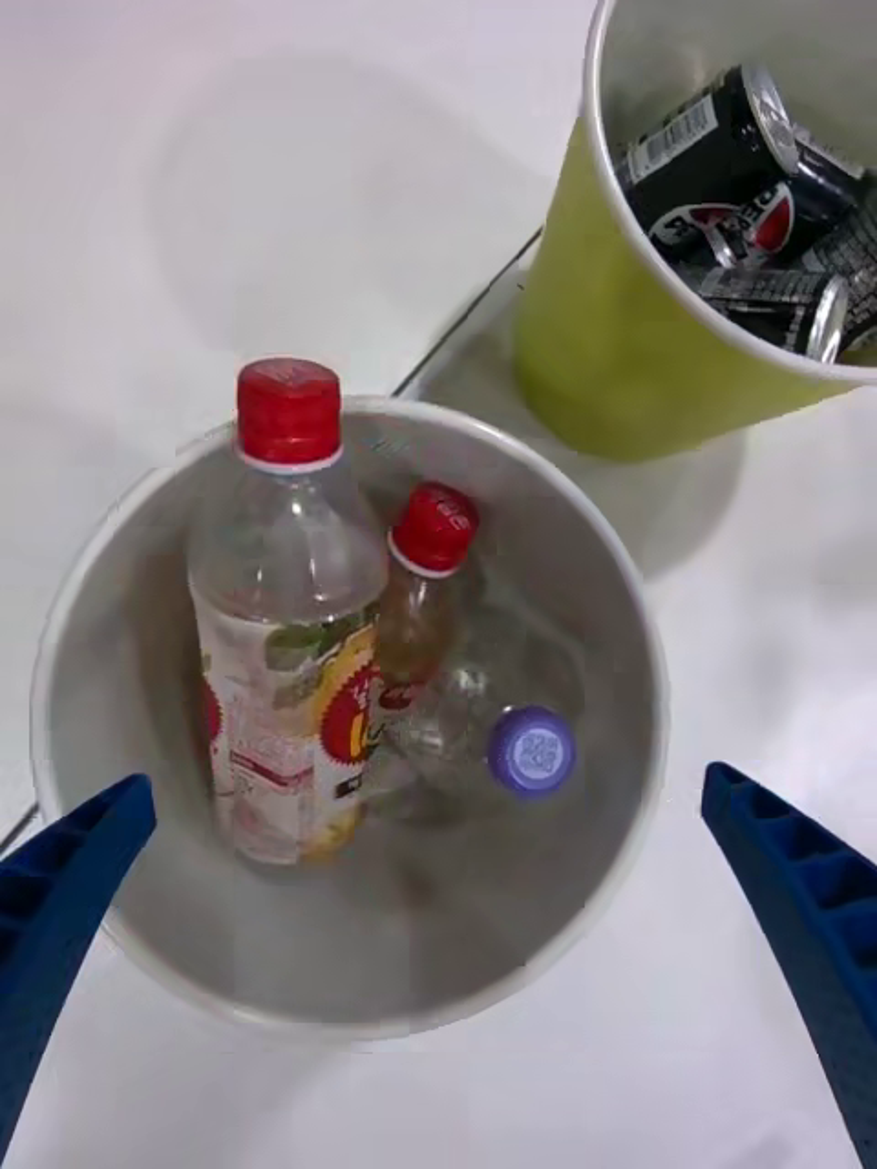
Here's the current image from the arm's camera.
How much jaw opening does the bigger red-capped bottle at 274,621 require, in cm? 6.1cm
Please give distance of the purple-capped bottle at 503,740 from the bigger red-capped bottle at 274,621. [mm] 92mm
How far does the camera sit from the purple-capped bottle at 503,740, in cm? 25.8cm
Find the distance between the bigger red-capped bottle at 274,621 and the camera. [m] 0.232m
